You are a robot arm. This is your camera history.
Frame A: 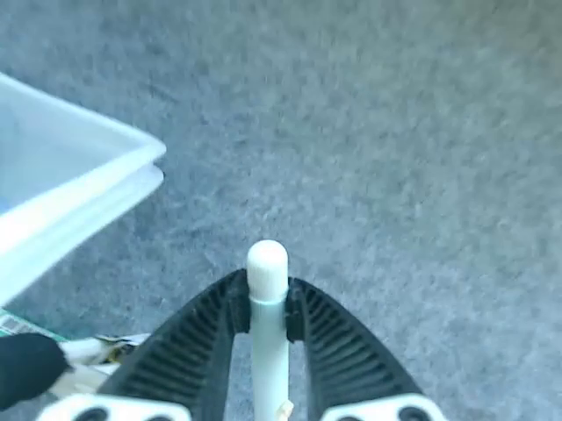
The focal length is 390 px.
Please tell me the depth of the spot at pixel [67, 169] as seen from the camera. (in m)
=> 0.234 meters
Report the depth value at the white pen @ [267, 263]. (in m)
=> 0.119 meters
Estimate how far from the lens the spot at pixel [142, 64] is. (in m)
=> 0.249 meters
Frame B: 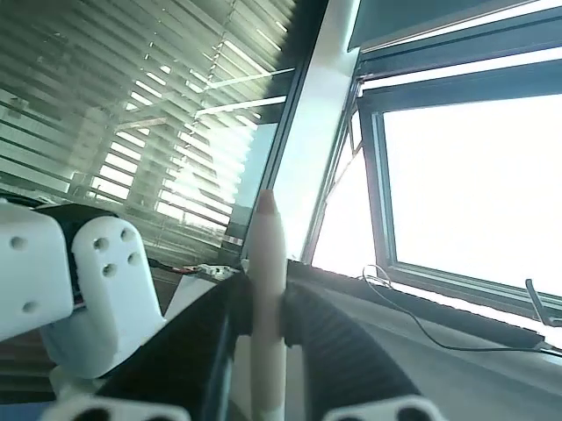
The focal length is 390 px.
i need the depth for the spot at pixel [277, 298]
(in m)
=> 0.124 meters
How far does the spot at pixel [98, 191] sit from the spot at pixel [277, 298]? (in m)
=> 0.615 meters
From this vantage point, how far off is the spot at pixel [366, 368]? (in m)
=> 0.088 meters
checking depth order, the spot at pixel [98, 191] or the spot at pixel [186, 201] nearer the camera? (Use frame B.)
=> the spot at pixel [98, 191]
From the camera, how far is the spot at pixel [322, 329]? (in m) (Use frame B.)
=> 0.103 meters
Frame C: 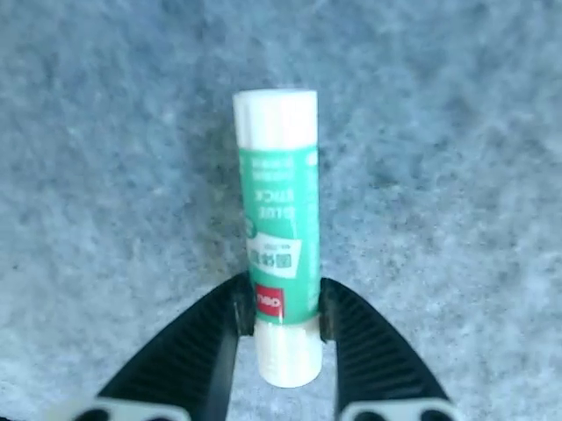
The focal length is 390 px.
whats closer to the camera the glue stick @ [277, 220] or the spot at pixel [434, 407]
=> the spot at pixel [434, 407]
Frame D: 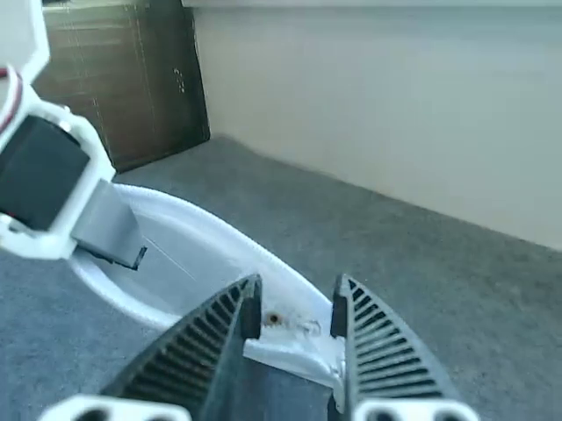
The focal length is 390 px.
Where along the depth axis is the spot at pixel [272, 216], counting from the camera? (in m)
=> 0.525 meters
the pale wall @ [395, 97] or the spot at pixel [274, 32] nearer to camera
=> the pale wall @ [395, 97]
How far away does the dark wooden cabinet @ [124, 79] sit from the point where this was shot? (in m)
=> 0.648 meters
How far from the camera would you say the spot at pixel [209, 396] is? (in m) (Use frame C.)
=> 0.082 meters
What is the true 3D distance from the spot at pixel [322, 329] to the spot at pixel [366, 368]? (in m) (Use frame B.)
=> 0.017 meters
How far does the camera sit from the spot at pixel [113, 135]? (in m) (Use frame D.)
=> 0.666 meters
